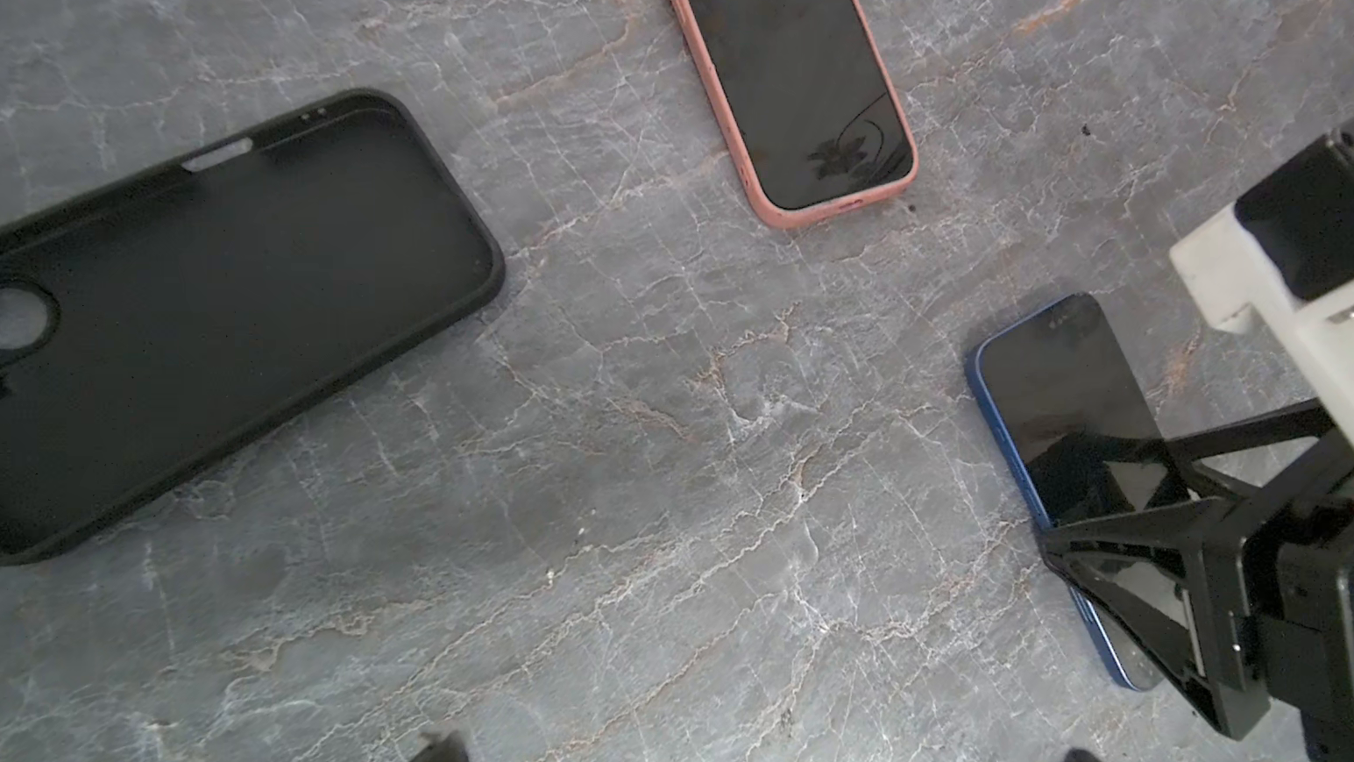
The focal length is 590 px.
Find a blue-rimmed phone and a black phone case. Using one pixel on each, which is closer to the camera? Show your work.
Blue-rimmed phone: pixel (1052, 381), depth ≈ 24.1 cm
Black phone case: pixel (240, 278), depth ≈ 17.4 cm
Comparison: 17.4 < 24.1
Closer to the camera: black phone case
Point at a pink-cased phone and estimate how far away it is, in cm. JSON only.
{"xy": [818, 212], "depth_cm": 22.6}
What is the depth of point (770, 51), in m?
0.230
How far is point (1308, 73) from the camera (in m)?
0.336
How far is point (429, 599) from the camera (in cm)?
17.7
